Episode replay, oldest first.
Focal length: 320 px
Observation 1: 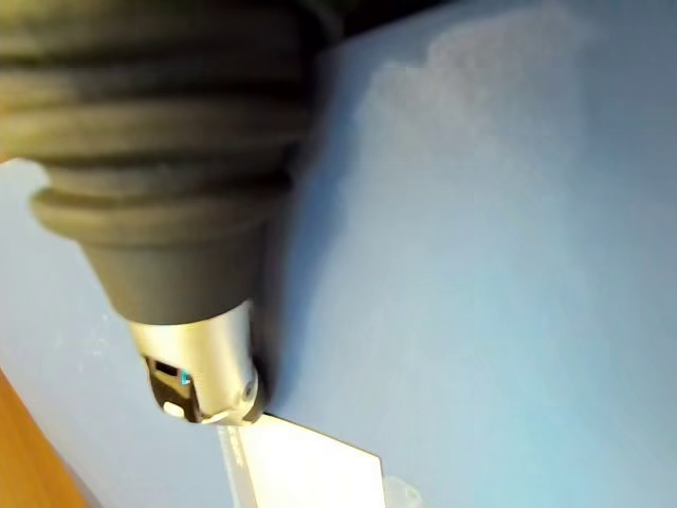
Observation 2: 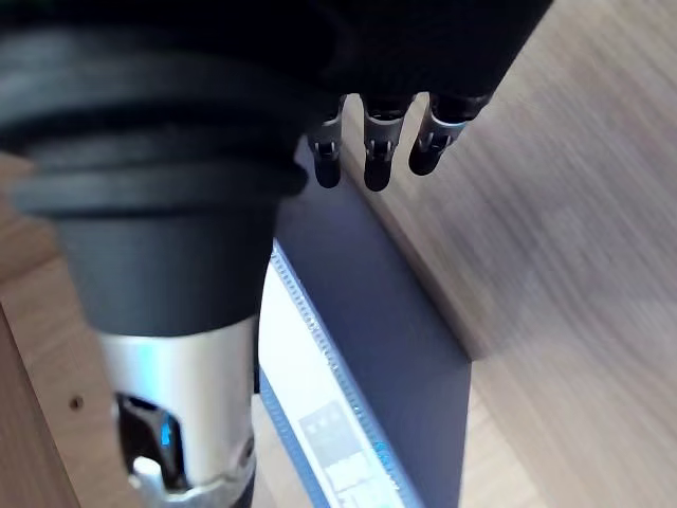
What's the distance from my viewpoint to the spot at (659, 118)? 9.3 centimeters.
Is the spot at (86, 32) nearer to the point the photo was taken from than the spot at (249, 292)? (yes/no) Yes.
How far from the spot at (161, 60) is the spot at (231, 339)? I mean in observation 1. 12.8 centimeters.
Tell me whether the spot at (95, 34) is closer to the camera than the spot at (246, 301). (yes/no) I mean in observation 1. Yes.
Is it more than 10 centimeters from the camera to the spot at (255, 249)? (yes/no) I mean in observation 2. No.
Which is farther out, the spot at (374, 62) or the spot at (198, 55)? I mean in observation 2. The spot at (374, 62).
